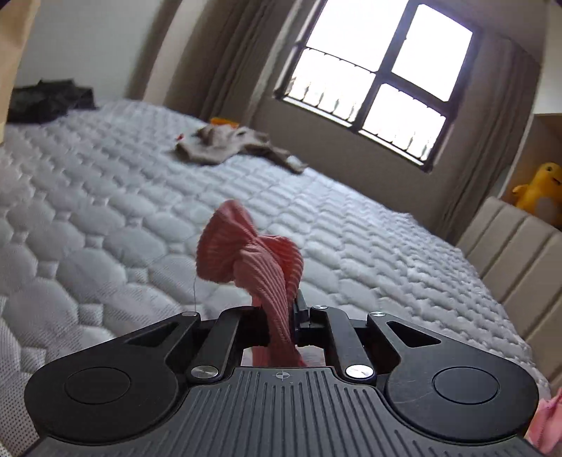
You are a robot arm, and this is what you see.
Q1. If I'm looking through this camera, how far away is the spot at column 199, row 210? Reply in plain English.
A1. Along the camera's viewing axis, the spot at column 199, row 210 is 0.41 m out.

Q2. Pick the nearer of the spot at column 229, row 81 and the spot at column 497, row 218. Reply in plain English.
A2. Between the spot at column 229, row 81 and the spot at column 497, row 218, the one that comes first in depth is the spot at column 497, row 218.

Q3. how far away is the spot at column 223, row 450 from the camera in this shot
Reply in plain English.
A3. The camera's distance to the spot at column 223, row 450 comes out to 0.04 m.

Q4. How far is the spot at column 158, row 97 from where the picture was taken? Reply in plain English.
A4. The camera is separated from the spot at column 158, row 97 by 1.41 m.

Q5. What's the as-the-crow-flies distance from the spot at column 229, row 81 to the spot at column 199, row 210? Reply in plain English.
A5. The spot at column 229, row 81 and the spot at column 199, row 210 are 1.77 m apart.

Q6. Check whether the distance from the camera to the spot at column 431, row 56 is below 2.5 m. Yes or no?
A6. yes

Q7. what is distance of the spot at column 493, row 178 to the camera
Reply in plain English.
A7. The depth of the spot at column 493, row 178 is 1.42 m.

